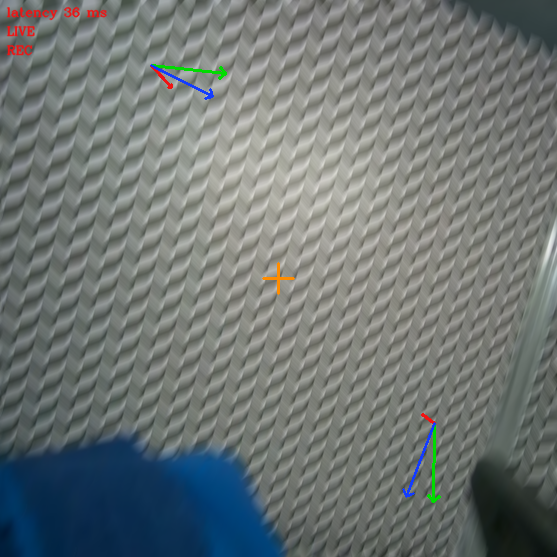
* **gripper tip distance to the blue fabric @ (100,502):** 2.6 inches
